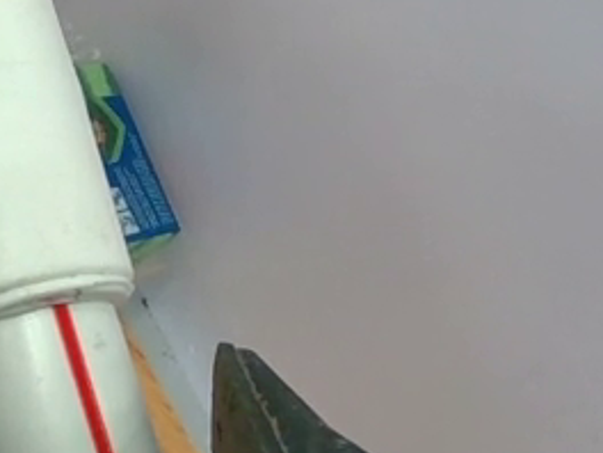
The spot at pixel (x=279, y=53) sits 21in from the camera.
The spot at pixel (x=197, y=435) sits 24in from the camera.
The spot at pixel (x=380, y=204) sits 21in from the camera.
